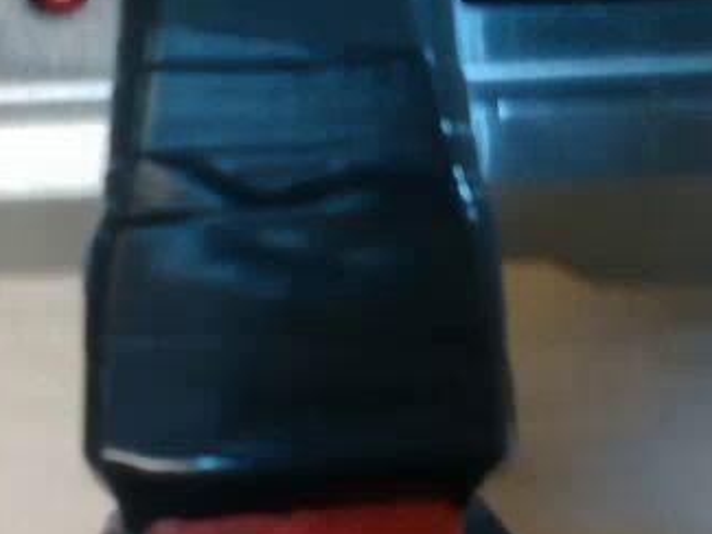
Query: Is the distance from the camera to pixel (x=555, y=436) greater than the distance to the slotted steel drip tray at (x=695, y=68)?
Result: yes
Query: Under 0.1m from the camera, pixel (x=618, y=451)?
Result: no
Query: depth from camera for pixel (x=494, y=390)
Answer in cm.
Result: 8.5
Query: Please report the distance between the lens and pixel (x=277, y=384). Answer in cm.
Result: 8.3
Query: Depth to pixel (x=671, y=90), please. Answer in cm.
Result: 19.7
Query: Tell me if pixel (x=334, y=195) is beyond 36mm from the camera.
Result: yes
